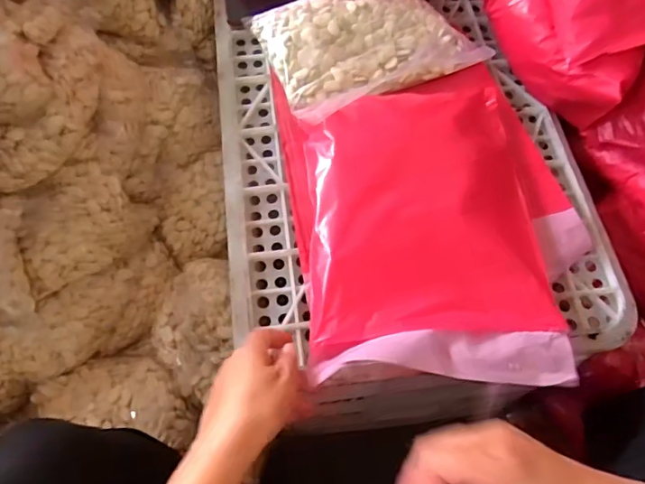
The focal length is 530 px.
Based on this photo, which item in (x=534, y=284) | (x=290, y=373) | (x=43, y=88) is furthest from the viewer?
(x=43, y=88)

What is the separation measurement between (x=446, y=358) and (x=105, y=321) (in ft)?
1.366

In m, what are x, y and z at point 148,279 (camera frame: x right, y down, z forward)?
(-0.221, 0.048, 0.668)

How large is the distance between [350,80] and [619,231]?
38.0 centimetres

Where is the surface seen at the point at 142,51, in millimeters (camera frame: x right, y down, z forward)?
(-251, -265, 735)

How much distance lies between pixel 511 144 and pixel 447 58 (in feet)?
0.444

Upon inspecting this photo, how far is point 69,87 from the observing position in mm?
570

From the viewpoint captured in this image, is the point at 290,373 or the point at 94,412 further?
the point at 94,412

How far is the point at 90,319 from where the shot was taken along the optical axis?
62.0 centimetres

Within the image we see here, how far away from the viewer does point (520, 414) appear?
2.580 feet

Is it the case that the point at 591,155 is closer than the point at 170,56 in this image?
Yes

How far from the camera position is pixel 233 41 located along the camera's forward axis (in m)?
0.685

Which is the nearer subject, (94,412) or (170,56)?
(94,412)

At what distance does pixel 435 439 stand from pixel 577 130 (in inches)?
19.01

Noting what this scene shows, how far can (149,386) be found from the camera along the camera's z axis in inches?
23.60

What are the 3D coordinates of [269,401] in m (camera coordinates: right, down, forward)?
(-0.037, 0.111, 0.368)

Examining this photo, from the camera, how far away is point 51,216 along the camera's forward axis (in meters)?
0.603

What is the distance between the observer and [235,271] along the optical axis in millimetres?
539

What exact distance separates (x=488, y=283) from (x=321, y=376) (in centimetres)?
18.1

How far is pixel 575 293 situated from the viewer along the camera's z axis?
546mm

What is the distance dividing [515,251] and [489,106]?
188 millimetres

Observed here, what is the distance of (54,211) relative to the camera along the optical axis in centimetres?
60.1

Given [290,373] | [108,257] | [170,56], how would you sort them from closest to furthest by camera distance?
[290,373] < [108,257] < [170,56]
